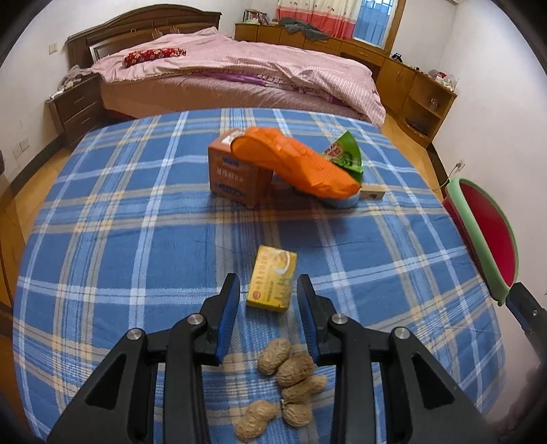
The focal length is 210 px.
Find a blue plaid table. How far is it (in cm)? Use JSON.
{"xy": [120, 222], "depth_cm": 15.3}
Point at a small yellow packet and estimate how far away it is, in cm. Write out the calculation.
Pixel: (272, 283)
Endpoints: (266, 309), (279, 248)
Size in the image = √((279 − 266)² + (309 − 248)²) = 62 px
Real size ≈ 4.0 cm
Distance = focal length × real size ÷ size in the image = 210 × 4.0 ÷ 62 = 13.5 cm
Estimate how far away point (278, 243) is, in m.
0.164
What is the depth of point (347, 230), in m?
0.181
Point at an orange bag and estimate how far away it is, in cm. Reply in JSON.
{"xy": [294, 164], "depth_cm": 13.2}
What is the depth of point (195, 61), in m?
0.774
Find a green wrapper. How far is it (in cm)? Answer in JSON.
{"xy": [345, 154], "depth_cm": 24.5}
